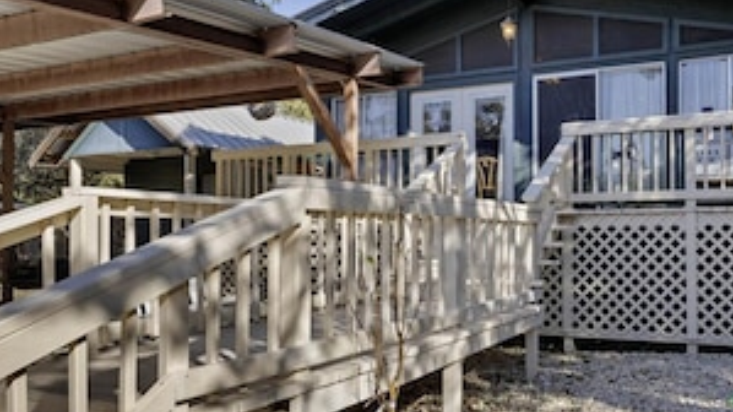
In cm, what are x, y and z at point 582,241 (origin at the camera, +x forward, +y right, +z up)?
(723, 232, -38)

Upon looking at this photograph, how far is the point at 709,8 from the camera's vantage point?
7.89 metres

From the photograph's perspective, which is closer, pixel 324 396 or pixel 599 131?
pixel 324 396

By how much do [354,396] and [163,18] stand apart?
88.7 inches

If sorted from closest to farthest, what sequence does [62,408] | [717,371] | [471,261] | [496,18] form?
1. [62,408]
2. [471,261]
3. [717,371]
4. [496,18]

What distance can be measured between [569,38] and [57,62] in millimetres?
5903

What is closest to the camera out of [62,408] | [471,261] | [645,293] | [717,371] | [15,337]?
[15,337]

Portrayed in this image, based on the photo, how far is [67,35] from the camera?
4232 millimetres

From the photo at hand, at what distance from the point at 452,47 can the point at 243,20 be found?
567cm

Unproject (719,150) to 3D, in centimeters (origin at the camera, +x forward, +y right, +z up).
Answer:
(721, 385, 60)

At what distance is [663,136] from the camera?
7.85 m

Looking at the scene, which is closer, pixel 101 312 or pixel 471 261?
pixel 101 312

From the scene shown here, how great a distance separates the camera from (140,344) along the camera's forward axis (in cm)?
436

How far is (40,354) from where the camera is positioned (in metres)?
2.14

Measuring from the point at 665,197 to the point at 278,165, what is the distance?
4448 millimetres

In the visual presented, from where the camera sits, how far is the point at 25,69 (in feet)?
20.6

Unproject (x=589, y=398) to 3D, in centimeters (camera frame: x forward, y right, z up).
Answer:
(510, 170, -146)

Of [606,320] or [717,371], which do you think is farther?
[606,320]

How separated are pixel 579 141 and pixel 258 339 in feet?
17.7

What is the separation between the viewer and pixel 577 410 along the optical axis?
15.8 ft

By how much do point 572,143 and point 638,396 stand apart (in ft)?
10.3

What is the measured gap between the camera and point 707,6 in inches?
311

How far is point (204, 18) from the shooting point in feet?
14.3
